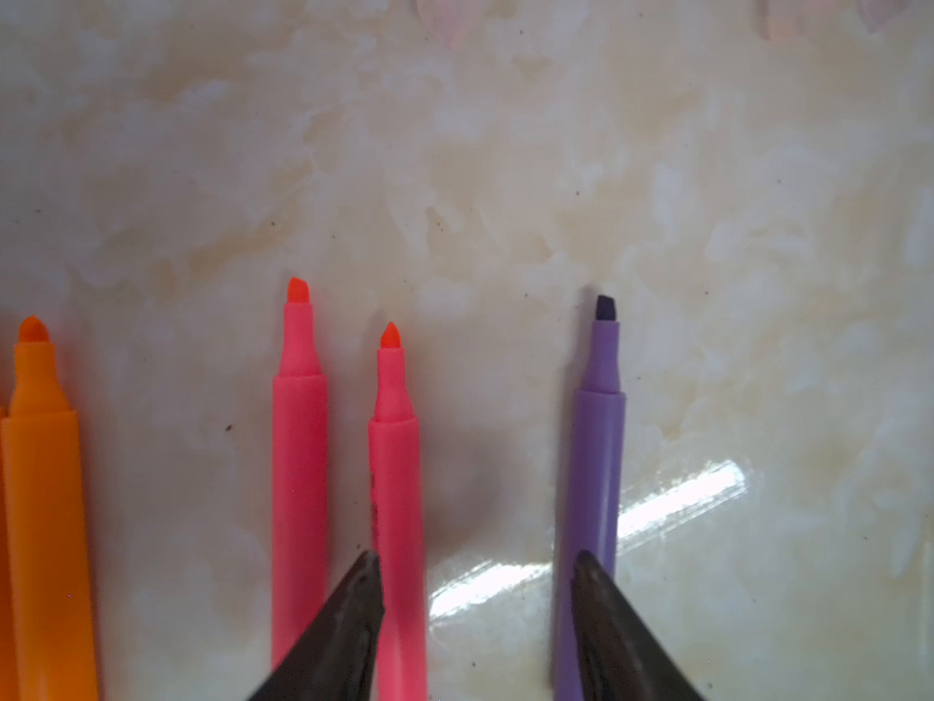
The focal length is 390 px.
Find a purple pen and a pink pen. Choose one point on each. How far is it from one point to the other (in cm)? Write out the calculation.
Purple pen: at (599, 400), depth ≈ 11.3 cm
Pink pen: at (299, 448), depth ≈ 11.3 cm
Offset in the image plane ≈ 8.8 cm
Depth offset = 11.3 - 11.3 = 0.0 cm
Straight-line distance = √(offset in the image plane² + depth offset²) = √(8.8² + 0.0²) = 8.8 cm
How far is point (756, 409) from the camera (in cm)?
12.6
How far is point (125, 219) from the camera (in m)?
0.120
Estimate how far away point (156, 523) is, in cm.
12.3
